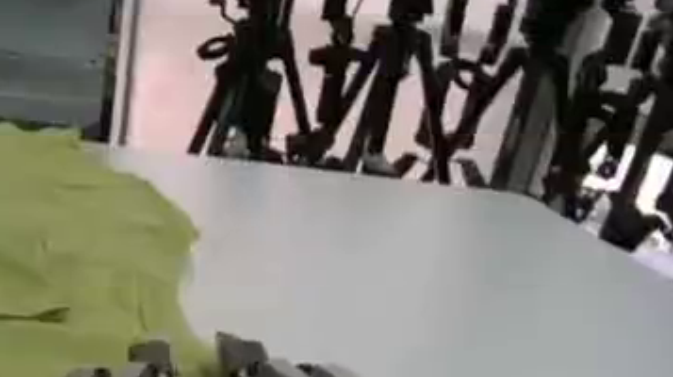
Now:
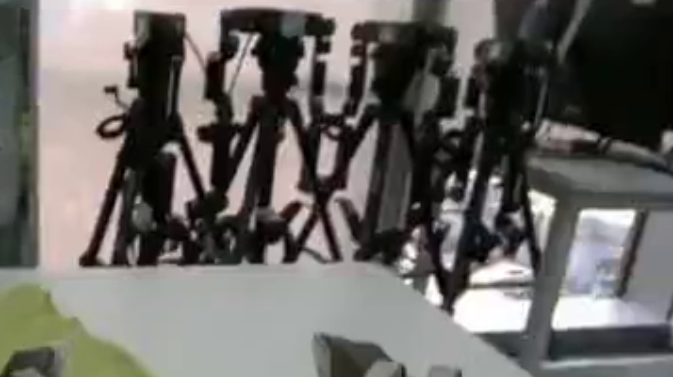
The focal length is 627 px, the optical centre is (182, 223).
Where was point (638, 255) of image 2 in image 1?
out of view
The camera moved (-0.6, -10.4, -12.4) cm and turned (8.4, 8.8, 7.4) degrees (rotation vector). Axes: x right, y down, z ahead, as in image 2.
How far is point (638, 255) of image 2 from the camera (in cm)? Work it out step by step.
In image 1: out of view, so can't triangulate
Depth ~ 235.1 cm
